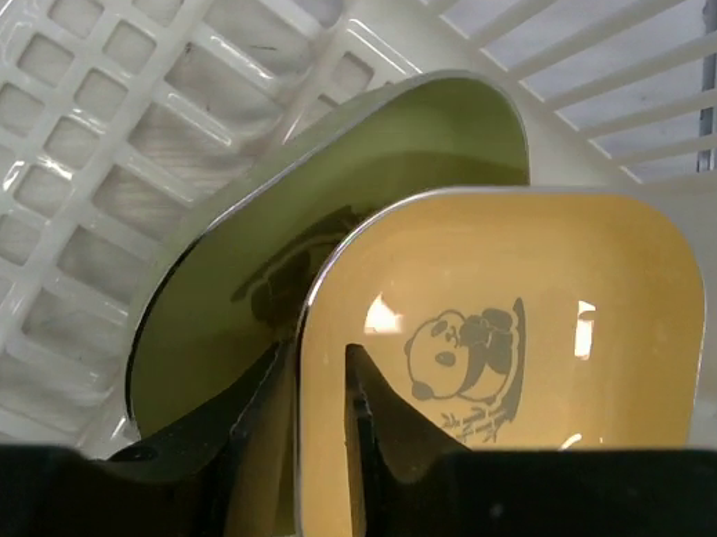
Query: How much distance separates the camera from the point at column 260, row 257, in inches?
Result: 6.5 in
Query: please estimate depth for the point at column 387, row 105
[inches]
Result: 6.8 in
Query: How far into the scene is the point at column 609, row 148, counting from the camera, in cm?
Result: 26.1 cm
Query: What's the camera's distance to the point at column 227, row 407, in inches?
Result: 3.8 in
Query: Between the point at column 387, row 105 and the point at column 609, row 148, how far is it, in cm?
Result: 14.2 cm
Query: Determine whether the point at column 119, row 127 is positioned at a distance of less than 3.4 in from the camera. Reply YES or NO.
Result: NO
